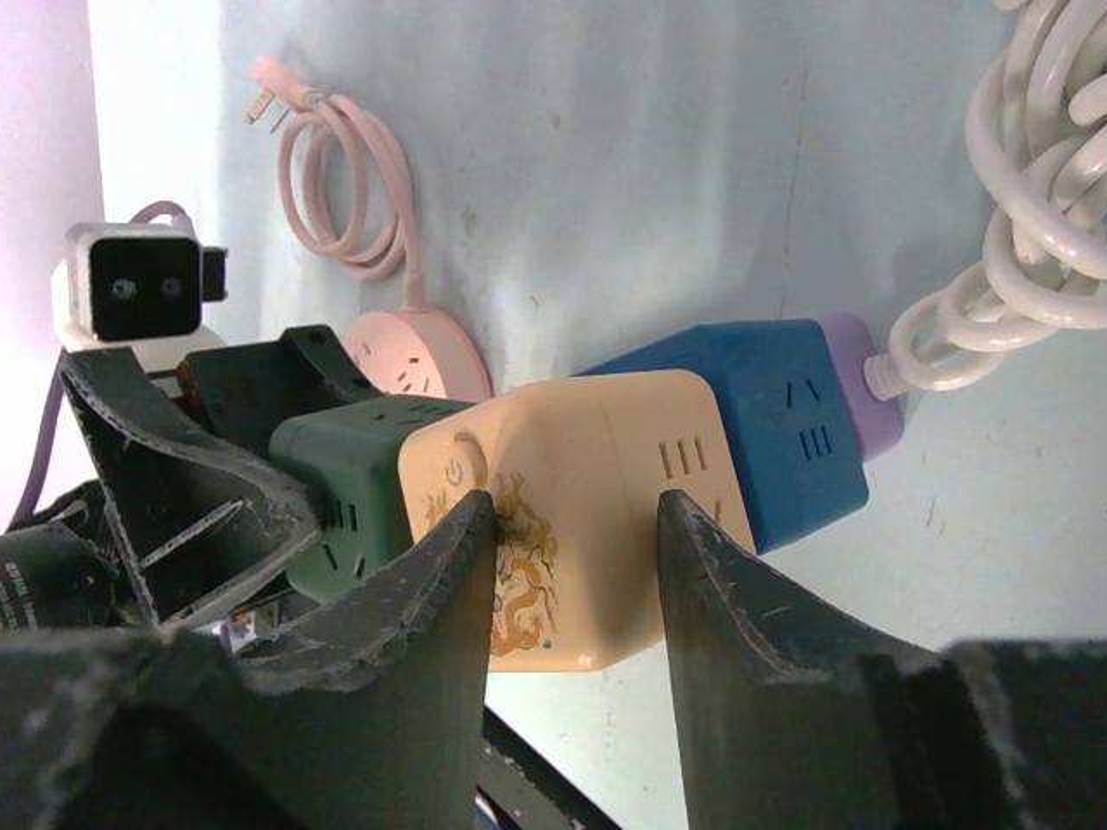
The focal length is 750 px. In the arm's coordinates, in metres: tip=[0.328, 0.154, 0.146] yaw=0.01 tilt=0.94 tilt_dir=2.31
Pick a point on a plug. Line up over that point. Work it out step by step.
Plug: pixel (576, 445)
Going straight down, the gripper lands at: (576, 505)
Offset right in the image ≈ 0.002 m
Offset up in the image ≈ 0.014 m
Image right, in the arm's axes = (cos(yaw), sin(yaw)) = (cos(0.01), sin(0.01)) = (1.000, 0.010)
Image up, in the arm's axes = (-sin(yaw), cos(yaw)) = (-0.010, 1.000)
Move = offset right * image right + offset up * image up = 0.002 * (1.000, 0.010) + 0.014 * (-0.010, 1.000) = (0.002, 0.014) m
Goal = tip + move = (0.328, 0.154) + (0.002, 0.014) = (0.330, 0.168) m
Length of the move = sqrt(0.002^2 + 0.014^2) = 0.014 m
Lined up already (within 0.02 m)? 0.014 < 0.02, so yes
